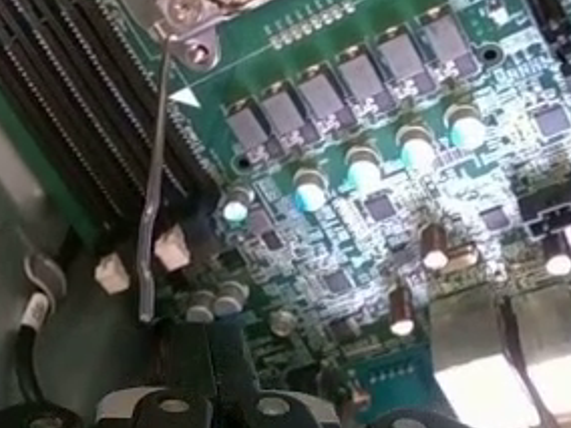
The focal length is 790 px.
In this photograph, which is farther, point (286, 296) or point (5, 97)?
point (286, 296)

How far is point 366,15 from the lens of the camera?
19.0 centimetres

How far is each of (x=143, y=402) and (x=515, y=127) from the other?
12.7 cm

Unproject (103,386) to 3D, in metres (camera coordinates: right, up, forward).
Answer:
(-0.051, -0.048, 0.223)

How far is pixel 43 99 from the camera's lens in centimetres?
21.0

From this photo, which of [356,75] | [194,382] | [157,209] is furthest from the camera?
[157,209]

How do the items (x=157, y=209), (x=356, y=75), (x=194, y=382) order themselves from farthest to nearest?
(x=157, y=209) > (x=356, y=75) > (x=194, y=382)

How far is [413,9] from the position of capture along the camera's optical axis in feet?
0.619

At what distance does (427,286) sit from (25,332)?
11.0 cm

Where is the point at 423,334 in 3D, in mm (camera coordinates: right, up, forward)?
(37, -33, 236)

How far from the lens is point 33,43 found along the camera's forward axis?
19.8 centimetres

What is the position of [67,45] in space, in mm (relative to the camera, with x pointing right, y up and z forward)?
(-56, 44, 197)

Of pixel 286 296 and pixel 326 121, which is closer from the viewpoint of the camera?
pixel 326 121

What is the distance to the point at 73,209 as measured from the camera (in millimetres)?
229

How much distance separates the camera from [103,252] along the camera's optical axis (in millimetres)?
222

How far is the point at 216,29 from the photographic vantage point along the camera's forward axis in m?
0.196

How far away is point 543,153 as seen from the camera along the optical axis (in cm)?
20.6

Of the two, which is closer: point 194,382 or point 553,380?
point 194,382

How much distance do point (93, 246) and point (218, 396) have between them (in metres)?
0.120

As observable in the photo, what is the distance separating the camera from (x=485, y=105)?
7.89 inches

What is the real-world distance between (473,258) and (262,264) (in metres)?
0.056

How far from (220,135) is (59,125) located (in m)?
0.046

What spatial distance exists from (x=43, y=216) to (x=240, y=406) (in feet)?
0.439
